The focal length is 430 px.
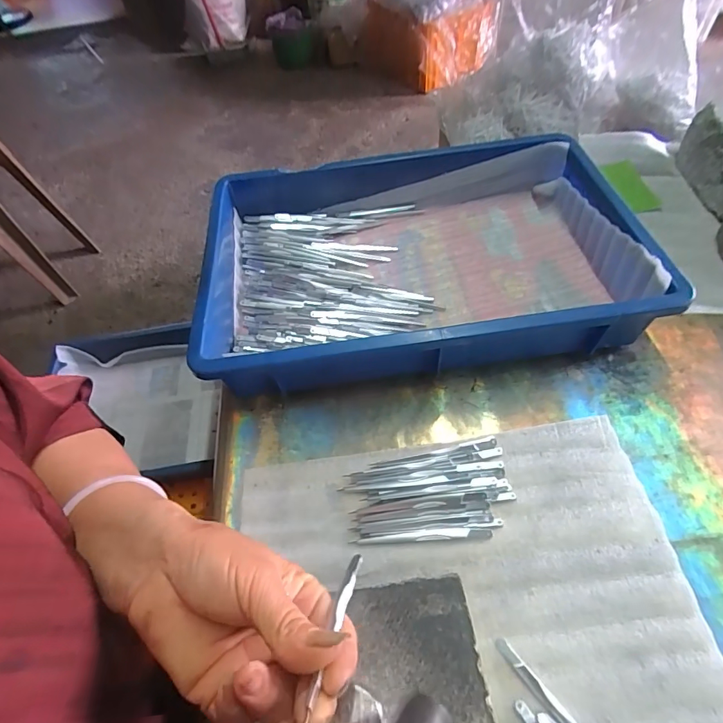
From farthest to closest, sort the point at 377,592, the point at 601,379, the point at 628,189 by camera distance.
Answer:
1. the point at 628,189
2. the point at 601,379
3. the point at 377,592

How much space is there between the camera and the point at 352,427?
15.71 inches

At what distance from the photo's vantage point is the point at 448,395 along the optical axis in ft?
1.349

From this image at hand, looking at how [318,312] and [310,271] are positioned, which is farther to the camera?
[310,271]

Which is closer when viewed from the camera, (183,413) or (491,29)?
(183,413)

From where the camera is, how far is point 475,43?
1.837 m

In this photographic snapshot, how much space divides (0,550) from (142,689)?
0.114 metres

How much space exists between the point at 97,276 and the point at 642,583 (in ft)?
5.317

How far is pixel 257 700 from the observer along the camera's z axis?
0.585 feet

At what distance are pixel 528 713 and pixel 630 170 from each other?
617 mm

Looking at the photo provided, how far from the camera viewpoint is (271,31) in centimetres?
232.3

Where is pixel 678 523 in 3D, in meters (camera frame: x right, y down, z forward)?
(0.242, 0.123, 0.329)

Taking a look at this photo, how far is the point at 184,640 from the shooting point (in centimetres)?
21.2

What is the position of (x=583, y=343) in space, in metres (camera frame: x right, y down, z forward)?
(0.201, -0.017, 0.392)

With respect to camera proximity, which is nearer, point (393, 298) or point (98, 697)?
point (98, 697)

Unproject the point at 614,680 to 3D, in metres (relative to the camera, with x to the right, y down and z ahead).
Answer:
(0.162, 0.204, 0.276)

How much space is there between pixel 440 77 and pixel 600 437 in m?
1.853

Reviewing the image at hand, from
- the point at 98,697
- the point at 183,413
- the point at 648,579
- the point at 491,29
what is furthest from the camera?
the point at 491,29

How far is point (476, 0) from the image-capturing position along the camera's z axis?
174.9 cm

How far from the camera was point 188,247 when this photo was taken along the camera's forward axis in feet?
4.609

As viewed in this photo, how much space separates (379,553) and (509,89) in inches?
40.65

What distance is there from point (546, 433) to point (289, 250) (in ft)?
1.124

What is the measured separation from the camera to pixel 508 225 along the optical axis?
0.542 metres
